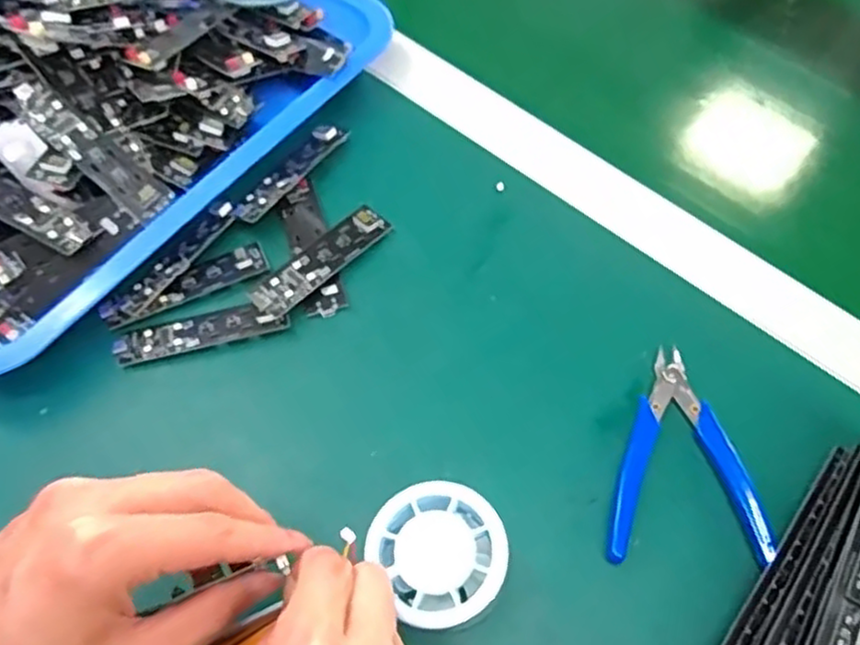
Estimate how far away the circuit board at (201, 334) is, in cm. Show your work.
Endpoints: (113, 357), (286, 316)
True span: about 9.6 cm
Apparent span = sqrt((286 - 113)^2 + (357 - 316)^2) = 178 px
Focal length: about 700 px
Distance from the camera = focal length * true span / apparent span = 700 * 9.6 / 178 = 37.8 cm
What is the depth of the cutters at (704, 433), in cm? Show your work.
Endpoints: (659, 349), (764, 567)
True span: about 12.3 cm
Apparent span = sqrt((764 - 659)^2 + (567 - 349)^2) = 242 px
Distance from the camera = focal length * true span / apparent span = 700 * 12.3 / 242 = 35.6 cm
